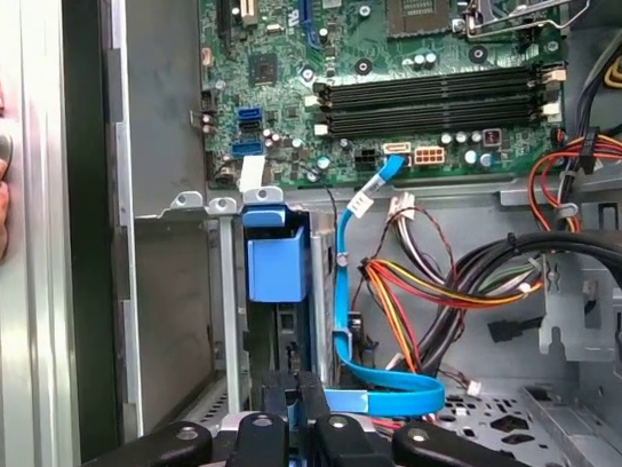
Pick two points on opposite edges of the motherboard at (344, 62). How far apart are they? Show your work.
Actual span: about 24.2 cm
Edges: (201, 62), (561, 62)
Span in the image = 561 - 201 = 360 px
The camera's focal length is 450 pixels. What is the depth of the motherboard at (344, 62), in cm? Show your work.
Depth = focal length * actual span / span in the image = 450 * 24.2 / 360 = 30.2 cm
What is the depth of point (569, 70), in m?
0.295
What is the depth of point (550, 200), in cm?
27.6
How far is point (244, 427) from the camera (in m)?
0.111
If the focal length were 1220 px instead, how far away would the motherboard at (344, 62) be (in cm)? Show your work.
Depth = focal length * actual span / span in the image = 1220 * 24.2 / 360 = 82.0 cm
